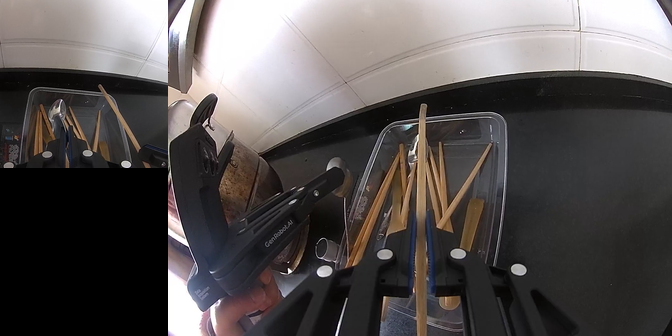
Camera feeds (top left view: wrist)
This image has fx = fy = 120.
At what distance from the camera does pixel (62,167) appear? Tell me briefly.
Close to 2.5 inches.

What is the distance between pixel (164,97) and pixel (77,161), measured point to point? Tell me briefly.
25.4 inches

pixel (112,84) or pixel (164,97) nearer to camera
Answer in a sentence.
Pretty sure it's pixel (112,84).

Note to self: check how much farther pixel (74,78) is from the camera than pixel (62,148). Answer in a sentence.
The gap is 12.3 inches.

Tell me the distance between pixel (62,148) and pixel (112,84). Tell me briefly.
Approximately 15.4 inches.

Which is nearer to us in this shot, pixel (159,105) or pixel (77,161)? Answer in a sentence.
Pixel (77,161) is the nearer one.

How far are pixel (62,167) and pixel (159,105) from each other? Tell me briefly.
About 21.2 inches apart.

